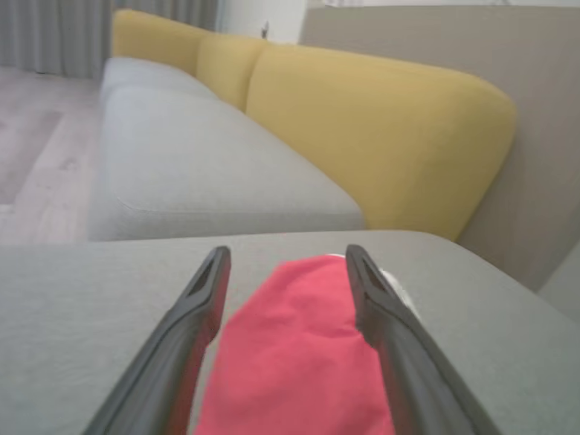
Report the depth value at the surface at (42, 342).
19.0 cm
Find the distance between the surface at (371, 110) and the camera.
77.9 cm
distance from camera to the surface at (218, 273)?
9.4 cm
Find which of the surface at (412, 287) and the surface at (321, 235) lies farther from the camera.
The surface at (321, 235)
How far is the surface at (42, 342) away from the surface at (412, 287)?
37.8 cm
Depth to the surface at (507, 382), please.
27.5 cm
